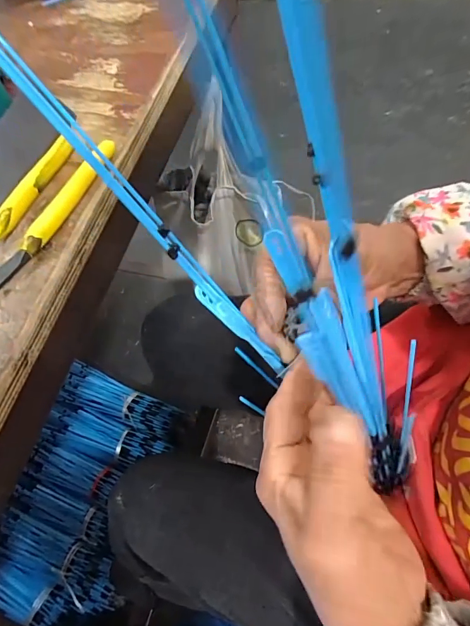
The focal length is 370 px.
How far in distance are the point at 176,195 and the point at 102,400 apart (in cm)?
56.2

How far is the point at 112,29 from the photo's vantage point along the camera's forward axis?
379 millimetres

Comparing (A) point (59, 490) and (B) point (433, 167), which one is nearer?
(A) point (59, 490)

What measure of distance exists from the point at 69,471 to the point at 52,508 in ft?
0.293

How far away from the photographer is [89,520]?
79.1cm

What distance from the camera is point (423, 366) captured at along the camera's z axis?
0.322m

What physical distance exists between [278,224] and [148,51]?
0.812 feet

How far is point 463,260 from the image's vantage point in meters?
0.267

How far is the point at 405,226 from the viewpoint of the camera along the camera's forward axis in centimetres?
27.5

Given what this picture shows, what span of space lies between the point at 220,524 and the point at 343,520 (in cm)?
18.1

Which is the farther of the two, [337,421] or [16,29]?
[16,29]

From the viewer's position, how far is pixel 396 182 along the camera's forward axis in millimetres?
1390

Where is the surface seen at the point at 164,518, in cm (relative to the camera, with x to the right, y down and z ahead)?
(-5.8, 17.0, 28.8)

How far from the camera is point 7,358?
0.700 feet

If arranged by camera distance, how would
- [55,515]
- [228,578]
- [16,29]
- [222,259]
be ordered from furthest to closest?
[55,515] → [222,259] → [16,29] → [228,578]

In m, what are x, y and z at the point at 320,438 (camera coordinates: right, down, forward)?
(0.035, 0.054, 0.155)

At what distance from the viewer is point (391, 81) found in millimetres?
1524

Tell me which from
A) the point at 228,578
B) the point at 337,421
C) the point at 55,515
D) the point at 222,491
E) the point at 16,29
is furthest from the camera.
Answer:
the point at 55,515

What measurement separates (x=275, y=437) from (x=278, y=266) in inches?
3.81

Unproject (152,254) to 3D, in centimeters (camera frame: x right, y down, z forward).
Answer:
(-21.2, -14.2, 95.6)

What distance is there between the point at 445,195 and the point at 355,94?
56.23 inches

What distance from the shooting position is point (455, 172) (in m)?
1.386

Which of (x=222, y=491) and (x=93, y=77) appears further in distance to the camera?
(x=93, y=77)
